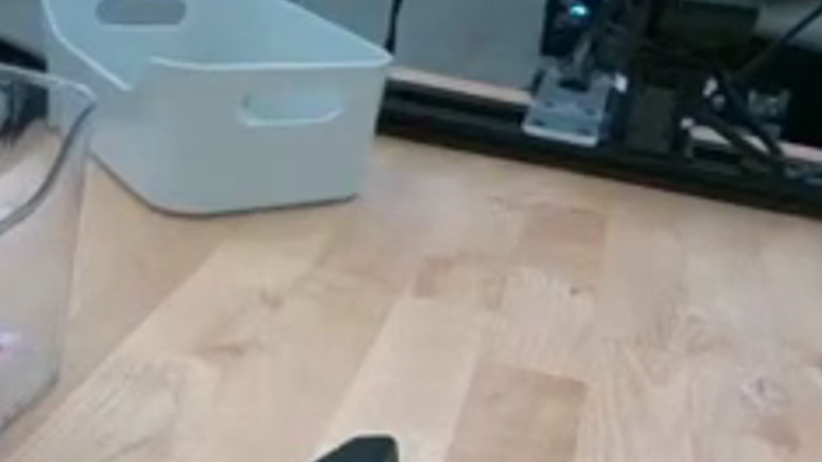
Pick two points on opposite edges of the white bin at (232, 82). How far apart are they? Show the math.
True size ≈ 14.7 cm
Opposite edges: (96, 91), (379, 100)
Size in pixels = √((379 - 96)² + (100 - 91)²) = 283 px
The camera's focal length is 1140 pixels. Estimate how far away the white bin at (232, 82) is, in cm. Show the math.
Depth = focal length · true size / size in pixels = 1140 · 14.7 / 283 = 59.2 cm
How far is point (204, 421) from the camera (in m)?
0.425
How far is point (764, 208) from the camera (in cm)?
76.5
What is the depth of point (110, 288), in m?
0.503
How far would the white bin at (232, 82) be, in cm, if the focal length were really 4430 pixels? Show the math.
Depth = focal length · true size / size in pixels = 4430 · 14.7 / 283 = 230.1 cm
